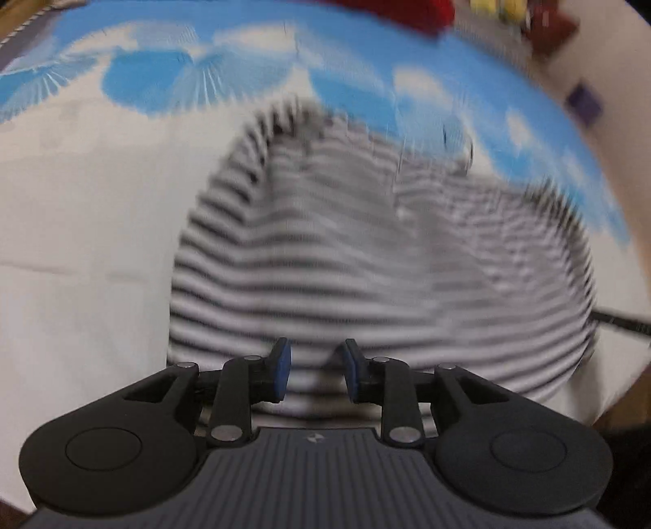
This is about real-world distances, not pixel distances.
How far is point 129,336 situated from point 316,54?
0.482 metres

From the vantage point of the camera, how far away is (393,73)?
0.462 m

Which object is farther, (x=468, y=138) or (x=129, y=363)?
(x=468, y=138)

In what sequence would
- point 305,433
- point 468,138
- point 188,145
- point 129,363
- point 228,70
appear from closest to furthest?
1. point 305,433
2. point 129,363
3. point 188,145
4. point 228,70
5. point 468,138

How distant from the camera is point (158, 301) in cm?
19.7

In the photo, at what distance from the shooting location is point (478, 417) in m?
0.061

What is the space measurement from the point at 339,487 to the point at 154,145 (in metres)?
0.310

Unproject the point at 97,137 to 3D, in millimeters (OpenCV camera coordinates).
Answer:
(-234, -142, 233)

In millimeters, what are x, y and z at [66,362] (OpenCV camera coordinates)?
(-184, 66, 155)

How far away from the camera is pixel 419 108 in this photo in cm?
42.6

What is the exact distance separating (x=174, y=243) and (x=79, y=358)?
11.8 centimetres

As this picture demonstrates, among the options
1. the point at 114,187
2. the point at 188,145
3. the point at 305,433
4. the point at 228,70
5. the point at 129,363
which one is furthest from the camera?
the point at 228,70

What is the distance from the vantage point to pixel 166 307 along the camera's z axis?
198 millimetres

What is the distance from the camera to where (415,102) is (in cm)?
43.2

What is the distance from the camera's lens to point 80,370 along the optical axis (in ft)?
0.516

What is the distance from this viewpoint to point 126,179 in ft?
0.742

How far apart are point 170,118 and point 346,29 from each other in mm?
496

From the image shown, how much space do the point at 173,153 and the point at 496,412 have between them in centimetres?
30.3

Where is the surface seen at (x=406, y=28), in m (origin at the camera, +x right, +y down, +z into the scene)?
(0.243, -0.684, 0.625)

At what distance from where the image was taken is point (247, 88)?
319 mm

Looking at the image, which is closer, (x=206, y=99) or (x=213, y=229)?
(x=213, y=229)

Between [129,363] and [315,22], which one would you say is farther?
[315,22]

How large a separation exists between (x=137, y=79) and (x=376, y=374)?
1.389 feet
